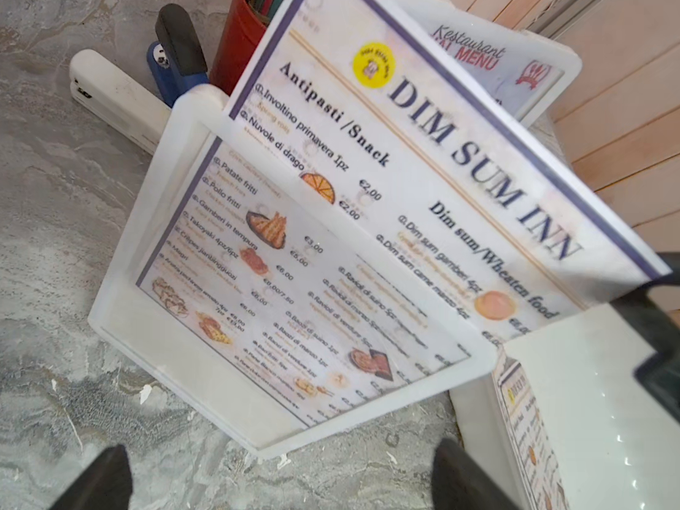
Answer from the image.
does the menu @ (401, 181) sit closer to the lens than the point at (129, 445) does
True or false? true
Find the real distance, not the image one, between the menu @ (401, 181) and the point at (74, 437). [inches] ~10.7 inches
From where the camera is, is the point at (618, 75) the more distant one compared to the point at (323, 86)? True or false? true
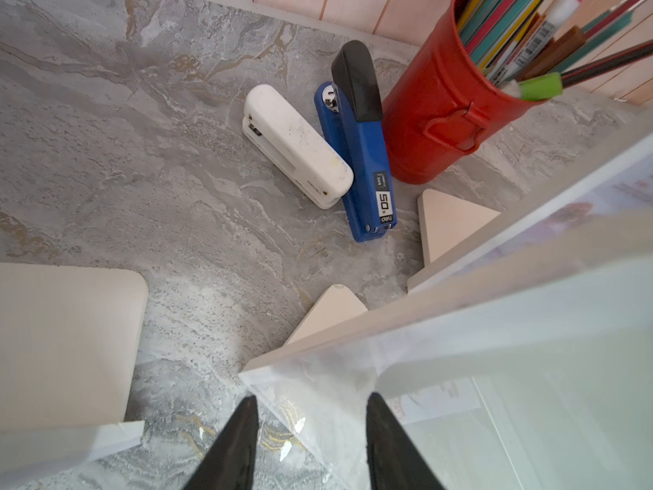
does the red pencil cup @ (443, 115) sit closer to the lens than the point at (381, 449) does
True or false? false
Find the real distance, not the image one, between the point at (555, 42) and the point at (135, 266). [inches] ~12.8 inches
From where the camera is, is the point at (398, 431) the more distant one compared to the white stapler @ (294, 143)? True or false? false
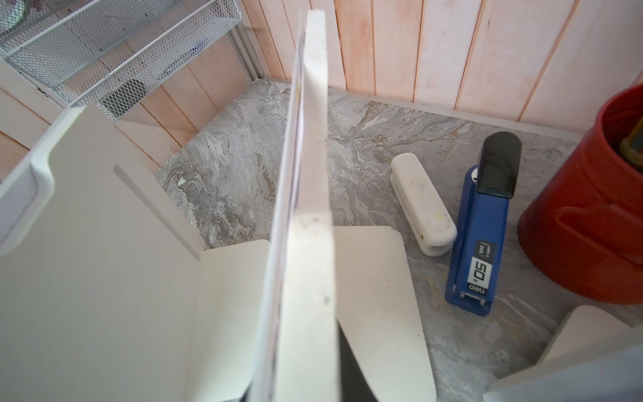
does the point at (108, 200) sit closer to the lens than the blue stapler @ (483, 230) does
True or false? true
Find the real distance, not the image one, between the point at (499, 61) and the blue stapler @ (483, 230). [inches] ~8.7 inches
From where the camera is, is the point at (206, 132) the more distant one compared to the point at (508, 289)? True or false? true
